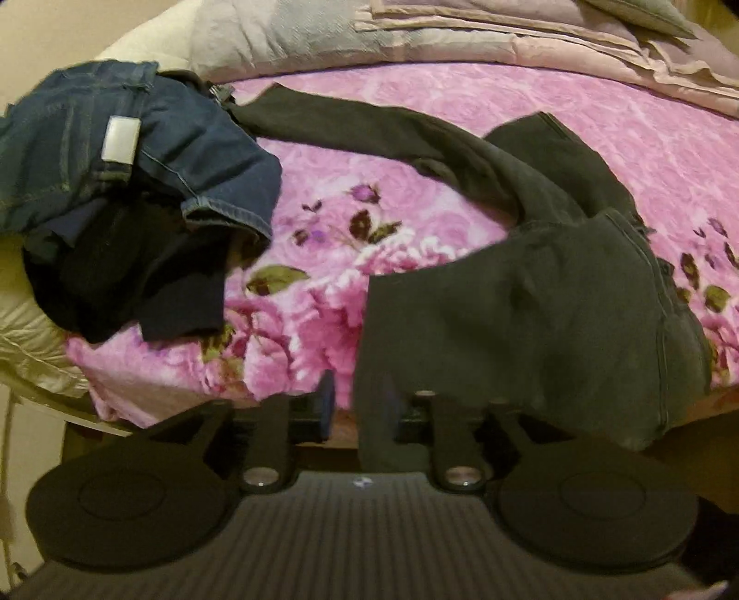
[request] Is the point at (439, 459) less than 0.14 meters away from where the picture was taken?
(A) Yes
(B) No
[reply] (A) Yes
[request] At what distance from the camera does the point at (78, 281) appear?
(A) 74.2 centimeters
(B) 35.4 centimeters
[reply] (B) 35.4 centimeters
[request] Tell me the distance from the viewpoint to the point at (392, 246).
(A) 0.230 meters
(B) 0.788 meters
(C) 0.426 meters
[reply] (C) 0.426 meters
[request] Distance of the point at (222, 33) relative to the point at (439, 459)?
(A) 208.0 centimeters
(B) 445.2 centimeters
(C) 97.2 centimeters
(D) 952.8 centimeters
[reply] (C) 97.2 centimeters
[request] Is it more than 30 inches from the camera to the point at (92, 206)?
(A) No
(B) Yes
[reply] (A) No
